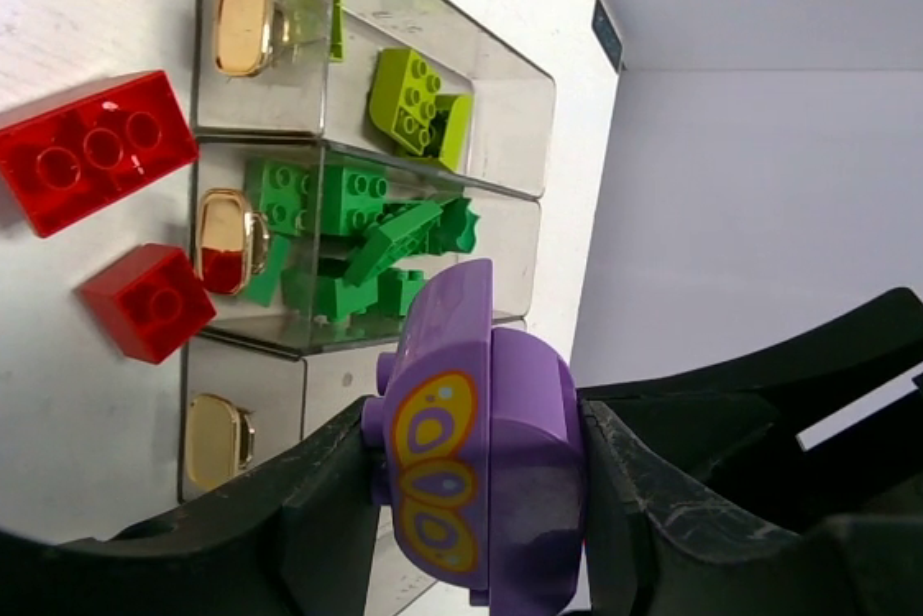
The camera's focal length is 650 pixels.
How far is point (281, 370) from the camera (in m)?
0.252
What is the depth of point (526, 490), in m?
0.121
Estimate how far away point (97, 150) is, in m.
0.206
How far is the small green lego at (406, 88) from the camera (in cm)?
35.4
